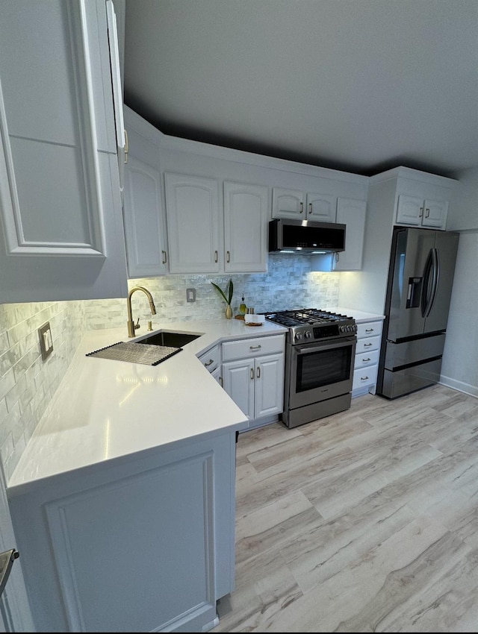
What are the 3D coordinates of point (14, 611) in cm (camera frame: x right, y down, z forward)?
(-46, 61, 55)

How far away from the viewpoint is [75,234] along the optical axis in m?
0.70

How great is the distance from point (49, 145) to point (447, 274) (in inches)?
137

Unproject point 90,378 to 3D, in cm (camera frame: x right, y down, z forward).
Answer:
(-71, 29, 128)

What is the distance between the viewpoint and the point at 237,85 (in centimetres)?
154

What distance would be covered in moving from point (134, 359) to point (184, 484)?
2.78ft

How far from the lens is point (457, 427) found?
94.3 inches

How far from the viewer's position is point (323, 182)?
8.44 ft

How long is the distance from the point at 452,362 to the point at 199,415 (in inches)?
133

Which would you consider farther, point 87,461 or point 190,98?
point 190,98

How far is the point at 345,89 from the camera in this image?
1.57 meters

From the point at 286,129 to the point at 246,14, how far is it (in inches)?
37.7

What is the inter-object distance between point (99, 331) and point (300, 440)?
185cm

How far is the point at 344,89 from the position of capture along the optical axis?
5.18 feet

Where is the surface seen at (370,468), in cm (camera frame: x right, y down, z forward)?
(94, 108, 191)

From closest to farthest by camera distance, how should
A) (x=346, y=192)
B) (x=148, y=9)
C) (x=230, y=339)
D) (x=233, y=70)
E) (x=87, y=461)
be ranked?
(x=87, y=461) → (x=148, y=9) → (x=233, y=70) → (x=230, y=339) → (x=346, y=192)

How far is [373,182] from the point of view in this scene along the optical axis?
2.75 m

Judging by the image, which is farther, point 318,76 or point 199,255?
point 199,255

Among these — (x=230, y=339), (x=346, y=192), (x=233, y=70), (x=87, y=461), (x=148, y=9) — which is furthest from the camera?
(x=346, y=192)

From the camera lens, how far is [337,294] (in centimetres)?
324

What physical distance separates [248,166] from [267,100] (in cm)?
59

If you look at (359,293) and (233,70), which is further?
(359,293)

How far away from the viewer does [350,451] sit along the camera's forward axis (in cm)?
207
